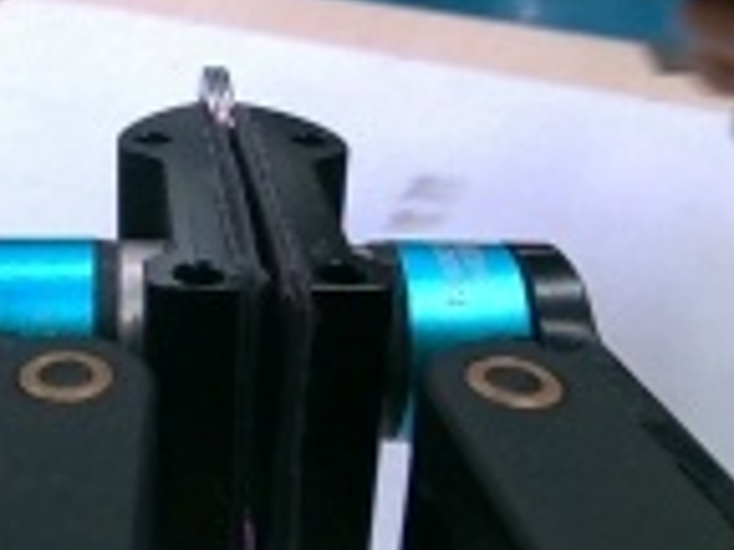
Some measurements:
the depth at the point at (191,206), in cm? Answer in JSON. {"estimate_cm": 9}
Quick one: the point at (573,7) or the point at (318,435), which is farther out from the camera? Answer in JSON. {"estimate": "point at (573,7)"}
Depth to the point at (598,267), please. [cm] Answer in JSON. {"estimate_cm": 49}
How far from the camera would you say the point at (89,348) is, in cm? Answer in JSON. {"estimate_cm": 7}
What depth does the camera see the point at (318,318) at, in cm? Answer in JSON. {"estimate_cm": 8}
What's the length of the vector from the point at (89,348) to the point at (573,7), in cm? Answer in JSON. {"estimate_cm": 181}
